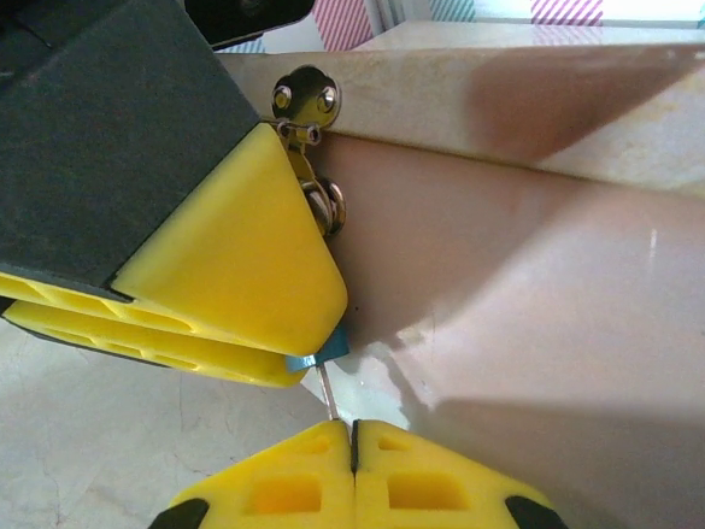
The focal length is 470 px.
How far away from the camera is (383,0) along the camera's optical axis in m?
0.700

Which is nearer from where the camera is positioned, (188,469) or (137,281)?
(137,281)

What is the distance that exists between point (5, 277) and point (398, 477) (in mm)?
64

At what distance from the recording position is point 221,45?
14.2 cm

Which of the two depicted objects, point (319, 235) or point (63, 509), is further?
point (63, 509)

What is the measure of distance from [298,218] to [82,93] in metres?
0.037

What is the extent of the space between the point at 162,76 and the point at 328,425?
0.065 meters

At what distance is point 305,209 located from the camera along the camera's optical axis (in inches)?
3.31

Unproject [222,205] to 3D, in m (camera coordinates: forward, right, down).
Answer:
(0.072, -0.020, -0.009)

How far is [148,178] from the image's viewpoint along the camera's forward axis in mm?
69

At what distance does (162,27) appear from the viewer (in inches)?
2.91

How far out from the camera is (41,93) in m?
0.065

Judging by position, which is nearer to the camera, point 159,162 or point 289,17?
point 159,162

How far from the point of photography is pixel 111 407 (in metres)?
0.265

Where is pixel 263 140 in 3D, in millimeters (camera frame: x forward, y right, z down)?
(77, -15, -20)

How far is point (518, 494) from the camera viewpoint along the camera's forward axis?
6.4 cm

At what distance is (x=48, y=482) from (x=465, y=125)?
278mm
